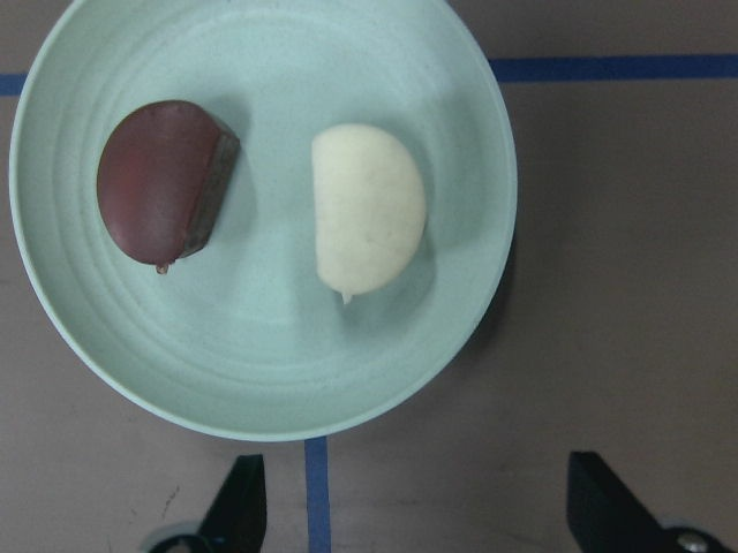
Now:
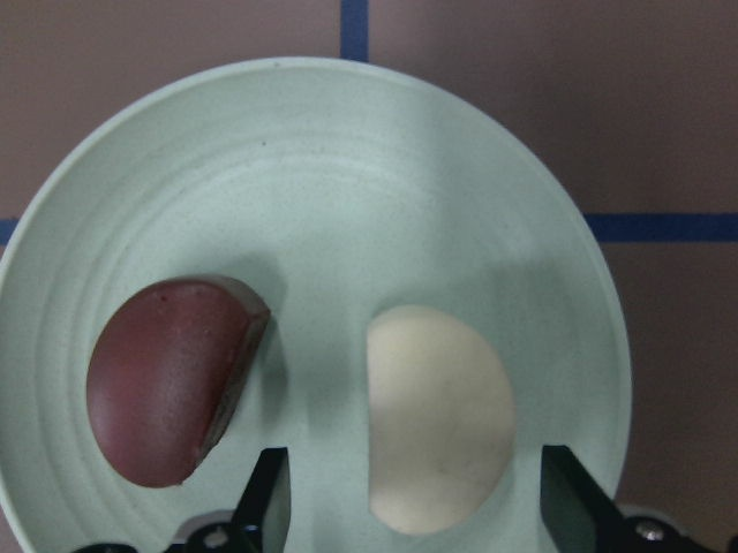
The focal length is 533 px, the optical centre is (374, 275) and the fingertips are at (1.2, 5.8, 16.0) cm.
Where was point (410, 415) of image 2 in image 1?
[345, 200]
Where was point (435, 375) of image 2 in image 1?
[364, 170]
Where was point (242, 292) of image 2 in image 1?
[216, 119]
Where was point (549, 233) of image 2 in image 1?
[459, 68]
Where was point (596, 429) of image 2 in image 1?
[494, 222]
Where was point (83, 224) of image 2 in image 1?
[84, 69]
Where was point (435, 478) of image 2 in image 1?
[364, 246]
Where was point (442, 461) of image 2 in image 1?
[368, 233]
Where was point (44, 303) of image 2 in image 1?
[57, 135]
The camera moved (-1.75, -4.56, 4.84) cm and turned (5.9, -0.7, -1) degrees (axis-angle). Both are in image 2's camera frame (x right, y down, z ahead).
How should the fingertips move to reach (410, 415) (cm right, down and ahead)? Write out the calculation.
Same point in image 1: (345, 200)
Lens distortion: small
With the camera's turn undone = (345, 200) rotated by (-5.9, 0.7, 1) degrees = (353, 255)
Disparity in y = 255 − 415 = -160 px
Pixels from centre = 255 − 275 = -20 px
Depth = (focal length × move down − pixels from centre × move ahead) / disparity = (533 × (-4.56) − (-20) × 4.84) / (-160) = (-2430.48 − (-96.8)) / (-160) = -2333.68 / (-160) = 14.6 cm
Right of the camera = (x − centre x) × depth / focal length = (410 − 374) × 14.6 / 533 = 1.0 cm
Down from the camera = (y − centre y) × depth / focal length = (415 − 275) × 14.6 / 533 = 3.8 cm
From the fingertips = (right, down, depth) − fingertips = (1.0, 3.8, 14.6) − (1.2, 5.8, 16.0) = (-0.2, -2.0, -1.4) cm
Between the fingers? no
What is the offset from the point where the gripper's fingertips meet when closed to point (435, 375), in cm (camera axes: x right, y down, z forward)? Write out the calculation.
Same point in image 1: (364, 170)
Lens distortion: small
With the camera's turn undone = (364, 170) rotated by (-5.9, 0.7, 1) degrees = (372, 226)
Disparity in y = 226 − 375 = -149 px
Pixels from centre = 226 − 275 = -49 px
Depth = (focal length × move down − pixels from centre × move ahead) / disparity = (533 × (-4.56) − (-49) × 4.84) / (-149) = (-2430.48 − (-237.16)) / (-149) = -2193.32 / (-149) = 14.7 cm
Right of the camera = (x − centre x) × depth / focal length = (435 − 374) × 14.7 / 533 = 1.7 cm
Down from the camera = (y − centre y) × depth / focal length = (375 − 275) × 14.7 / 533 = 2.8 cm
From the fingertips = (right, down, depth) − fingertips = (1.7, 2.8, 14.7) − (1.2, 5.8, 16.0) = (0.5, -3.0, -1.3) cm
Between the fingers? no
